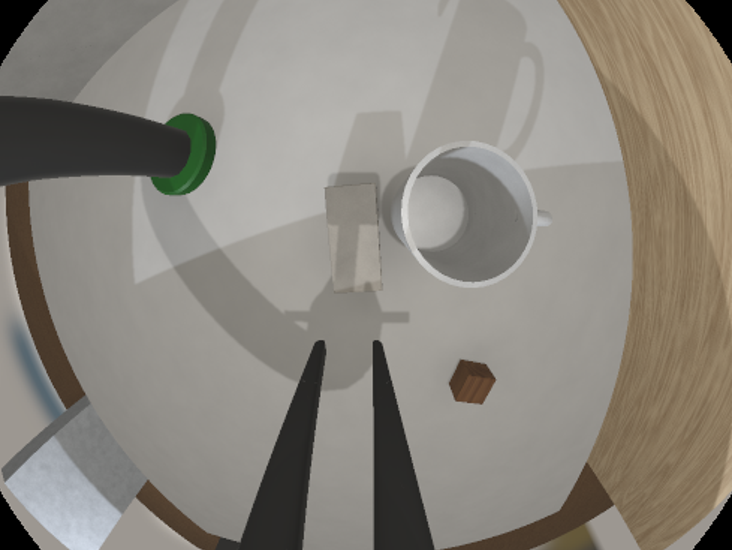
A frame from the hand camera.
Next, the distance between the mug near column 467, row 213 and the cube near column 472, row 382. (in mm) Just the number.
160
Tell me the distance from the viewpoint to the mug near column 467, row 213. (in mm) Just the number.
220
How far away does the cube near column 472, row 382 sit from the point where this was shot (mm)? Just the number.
227
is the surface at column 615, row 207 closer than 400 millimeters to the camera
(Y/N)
Y
